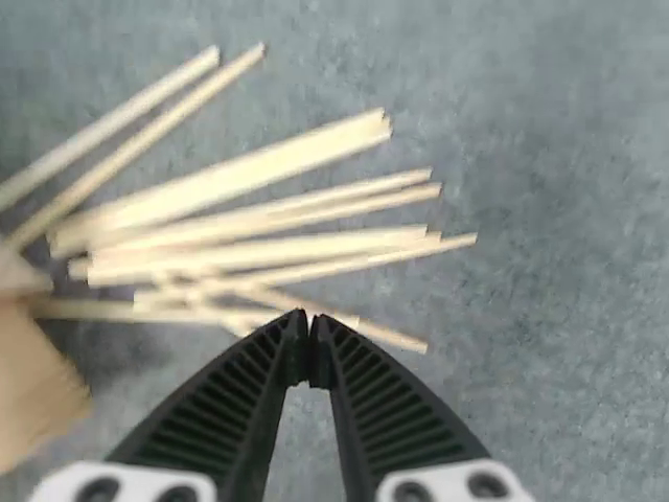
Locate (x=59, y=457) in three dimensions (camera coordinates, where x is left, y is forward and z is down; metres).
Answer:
(0.151, 0.266, 0.118)

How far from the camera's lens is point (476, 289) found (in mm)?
277

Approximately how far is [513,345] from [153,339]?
0.683 feet

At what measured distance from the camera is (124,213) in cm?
25.9

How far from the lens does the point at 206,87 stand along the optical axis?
26.1cm

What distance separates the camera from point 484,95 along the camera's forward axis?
0.888 ft

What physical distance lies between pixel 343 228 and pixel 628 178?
172 millimetres

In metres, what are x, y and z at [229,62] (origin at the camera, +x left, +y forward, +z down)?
(0.055, 0.261, -0.101)

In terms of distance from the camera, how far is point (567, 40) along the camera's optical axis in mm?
273

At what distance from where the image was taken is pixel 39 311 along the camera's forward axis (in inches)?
10.28

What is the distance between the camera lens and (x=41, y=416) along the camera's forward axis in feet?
0.67

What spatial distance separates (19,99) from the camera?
257 mm

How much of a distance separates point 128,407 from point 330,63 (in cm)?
22.2

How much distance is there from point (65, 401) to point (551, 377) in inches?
10.33

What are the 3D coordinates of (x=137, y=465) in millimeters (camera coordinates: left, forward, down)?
(31, 77, 36)

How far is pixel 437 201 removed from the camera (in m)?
0.27

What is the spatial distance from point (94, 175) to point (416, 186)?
176mm

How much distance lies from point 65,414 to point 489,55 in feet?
0.93
